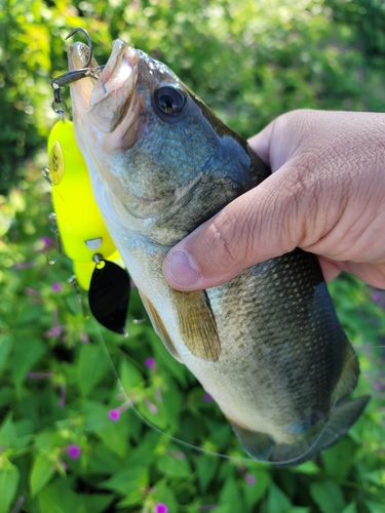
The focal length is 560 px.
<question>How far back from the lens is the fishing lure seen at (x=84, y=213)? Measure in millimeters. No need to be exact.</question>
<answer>225 millimetres</answer>
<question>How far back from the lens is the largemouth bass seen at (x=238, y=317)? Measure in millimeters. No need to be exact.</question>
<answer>229 millimetres</answer>
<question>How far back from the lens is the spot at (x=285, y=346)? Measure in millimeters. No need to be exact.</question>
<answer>239 millimetres</answer>
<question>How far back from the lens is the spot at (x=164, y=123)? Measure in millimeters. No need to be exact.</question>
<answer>205 millimetres</answer>
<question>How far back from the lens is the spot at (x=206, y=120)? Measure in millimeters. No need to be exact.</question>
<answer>213 millimetres</answer>
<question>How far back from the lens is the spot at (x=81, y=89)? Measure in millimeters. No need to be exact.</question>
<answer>202 millimetres</answer>
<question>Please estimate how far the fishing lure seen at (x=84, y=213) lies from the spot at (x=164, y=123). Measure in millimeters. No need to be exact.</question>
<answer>49 millimetres</answer>
